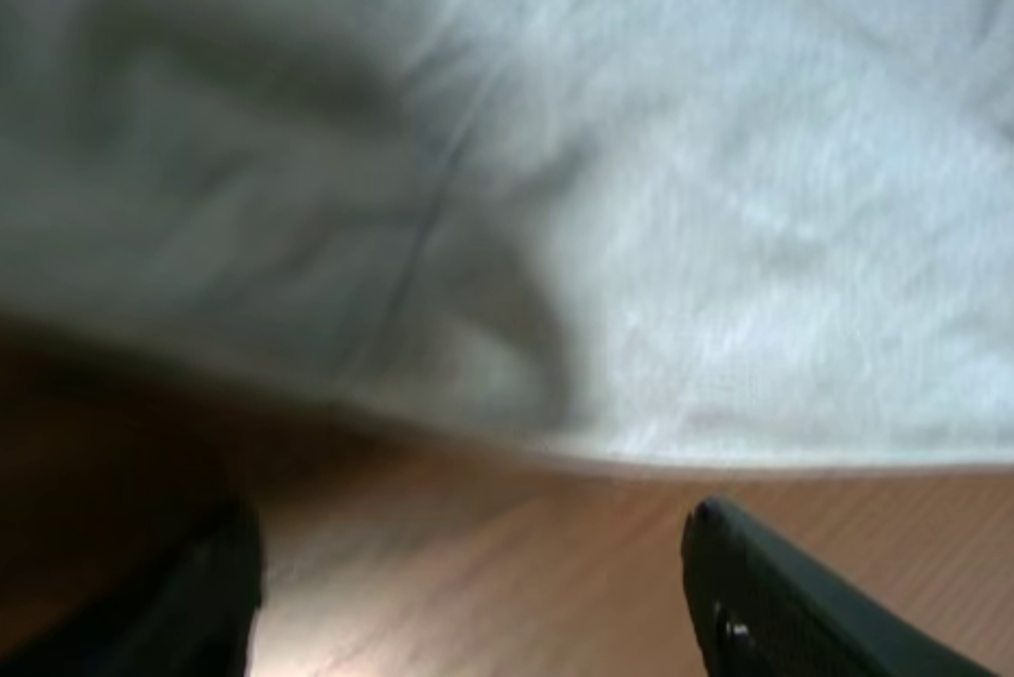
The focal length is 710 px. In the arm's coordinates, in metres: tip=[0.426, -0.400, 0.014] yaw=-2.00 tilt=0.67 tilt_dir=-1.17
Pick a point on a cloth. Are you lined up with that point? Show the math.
Cloth: pixel (566, 175)
Where the gripper would land, going straight down: (416, 504)
Gap right in the picture ≈ 0.026 m
Gap up in the picture ≈ 0.054 m
Picture right, in the arm's axes = (cos(yaw), sin(yaw)) = (cos(-2.00), sin(-2.00)) = (-0.416, -0.909)
Picture up, in the arm's axes = (-sin(yaw), cos(yaw)) = (0.909, -0.416)
Move = gap right × picture right + gap up × picture up = 0.026 × (-0.416, -0.909) + 0.054 × (0.909, -0.416) = (0.038, -0.046) m
Goal = tip + move = (0.426, -0.400) + (0.038, -0.046) = (0.464, -0.446) m
Length of the move = √(0.038² + (-0.046)²) = 0.060 m
Lined up (within 0.02 m)? 0.060 ≥ 0.02, so no
